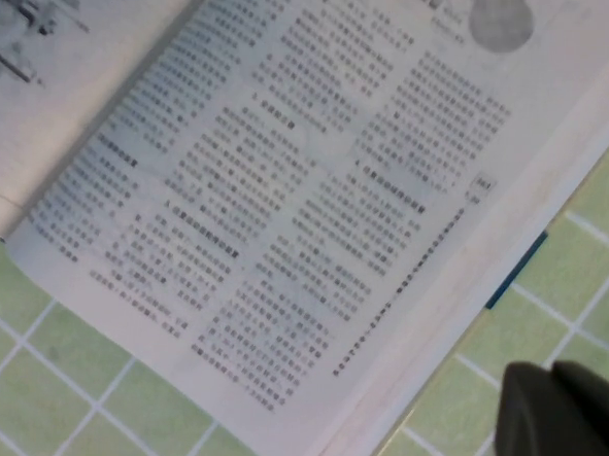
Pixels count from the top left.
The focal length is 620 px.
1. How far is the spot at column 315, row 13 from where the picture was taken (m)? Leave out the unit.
0.287
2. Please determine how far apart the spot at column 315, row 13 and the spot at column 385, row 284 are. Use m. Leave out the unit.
0.127
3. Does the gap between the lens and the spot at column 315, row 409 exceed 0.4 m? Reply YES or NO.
NO
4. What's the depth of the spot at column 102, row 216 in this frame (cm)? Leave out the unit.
28.6
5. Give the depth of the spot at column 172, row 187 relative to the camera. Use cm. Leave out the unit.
28.5
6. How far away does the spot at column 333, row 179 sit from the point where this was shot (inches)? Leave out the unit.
11.2
